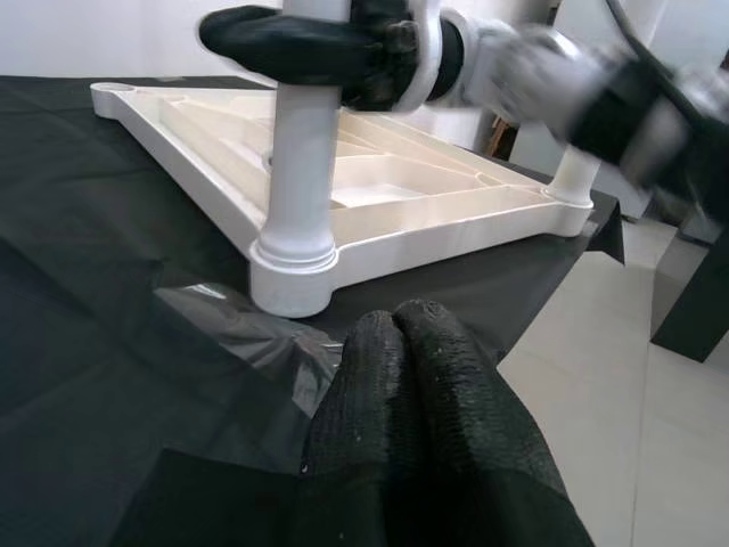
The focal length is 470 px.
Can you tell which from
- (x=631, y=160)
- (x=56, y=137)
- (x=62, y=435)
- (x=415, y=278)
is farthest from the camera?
(x=56, y=137)

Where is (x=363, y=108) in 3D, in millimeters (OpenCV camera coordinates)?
(-2, -87, 249)

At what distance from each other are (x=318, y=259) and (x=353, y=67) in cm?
9.8

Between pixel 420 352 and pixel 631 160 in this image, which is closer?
pixel 420 352

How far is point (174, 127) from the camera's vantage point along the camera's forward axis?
0.468 metres

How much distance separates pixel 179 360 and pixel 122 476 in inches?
2.52

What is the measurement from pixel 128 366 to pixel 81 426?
0.036 metres

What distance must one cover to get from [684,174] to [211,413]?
25.4 cm

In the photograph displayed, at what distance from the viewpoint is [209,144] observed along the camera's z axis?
0.402 metres

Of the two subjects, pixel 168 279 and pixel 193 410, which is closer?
pixel 193 410

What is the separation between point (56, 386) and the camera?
206 mm

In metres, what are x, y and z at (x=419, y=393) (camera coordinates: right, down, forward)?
(0.008, 0.018, 0.071)

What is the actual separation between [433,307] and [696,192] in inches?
8.36

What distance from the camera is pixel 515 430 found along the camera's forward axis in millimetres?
62

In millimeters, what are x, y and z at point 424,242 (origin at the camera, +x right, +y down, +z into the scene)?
(41, -22, 341)

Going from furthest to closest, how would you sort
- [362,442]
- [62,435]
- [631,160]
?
[631,160] → [62,435] → [362,442]

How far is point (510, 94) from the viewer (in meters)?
0.268

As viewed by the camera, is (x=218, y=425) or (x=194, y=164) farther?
(x=194, y=164)

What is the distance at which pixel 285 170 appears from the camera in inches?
9.42

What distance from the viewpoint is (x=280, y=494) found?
0.062 m

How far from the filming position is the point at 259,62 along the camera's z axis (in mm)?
205

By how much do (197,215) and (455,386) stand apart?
0.338 metres

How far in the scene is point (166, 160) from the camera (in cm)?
41.2
